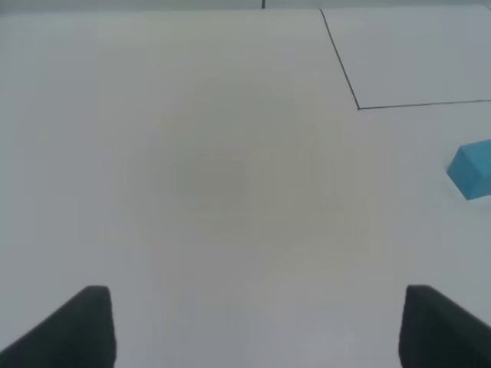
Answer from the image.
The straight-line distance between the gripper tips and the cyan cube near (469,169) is 38.8 cm.
